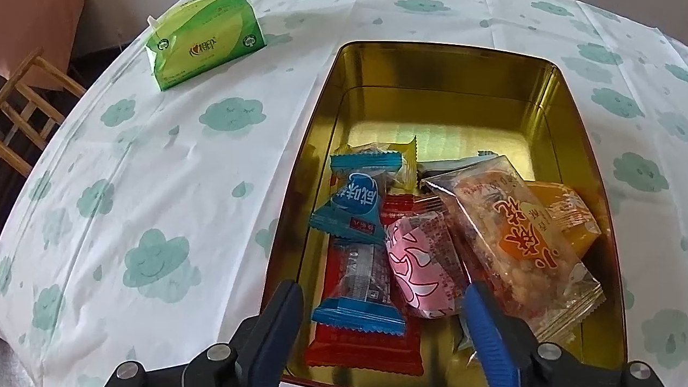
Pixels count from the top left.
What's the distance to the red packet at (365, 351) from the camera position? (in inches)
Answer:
approximately 6.3 in
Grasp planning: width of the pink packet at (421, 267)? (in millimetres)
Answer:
approximately 31 mm
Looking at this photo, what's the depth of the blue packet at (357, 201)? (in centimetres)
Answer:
approximately 17.7 cm
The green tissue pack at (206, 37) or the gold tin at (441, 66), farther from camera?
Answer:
the green tissue pack
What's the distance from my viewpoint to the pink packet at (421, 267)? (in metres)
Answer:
approximately 0.148 m
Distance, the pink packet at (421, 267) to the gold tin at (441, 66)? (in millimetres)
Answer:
approximately 173 mm
